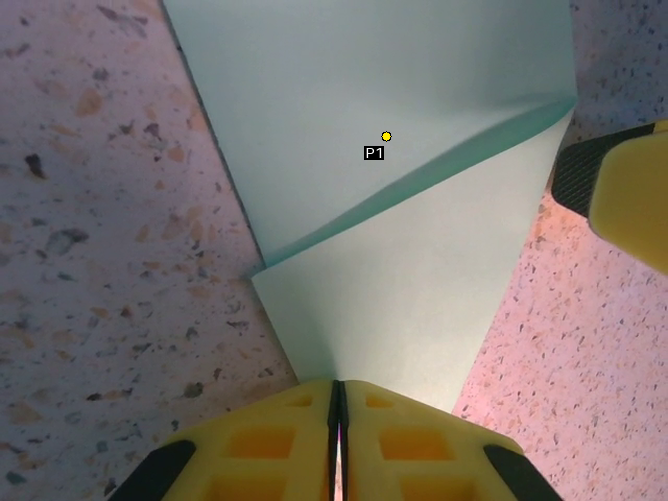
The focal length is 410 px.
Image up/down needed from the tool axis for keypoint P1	Up.
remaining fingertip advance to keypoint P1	0.024 meters.
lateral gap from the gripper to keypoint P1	Right: 0.010 meters.
